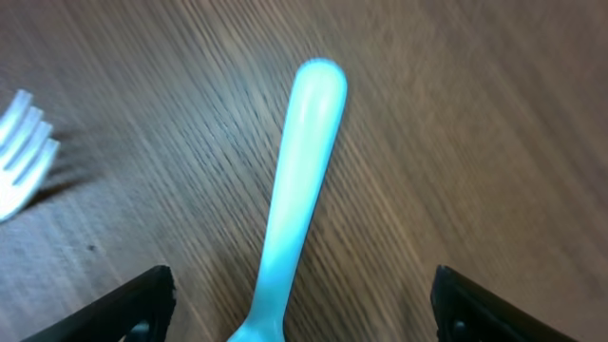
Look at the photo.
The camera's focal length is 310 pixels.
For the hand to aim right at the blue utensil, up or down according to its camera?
Up.
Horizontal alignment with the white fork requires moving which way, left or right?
Left.
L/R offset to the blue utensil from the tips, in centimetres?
Right 0.6 centimetres.
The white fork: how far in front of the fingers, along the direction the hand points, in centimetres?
~3.7 centimetres.
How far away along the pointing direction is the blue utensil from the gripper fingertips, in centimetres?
~5.5 centimetres.
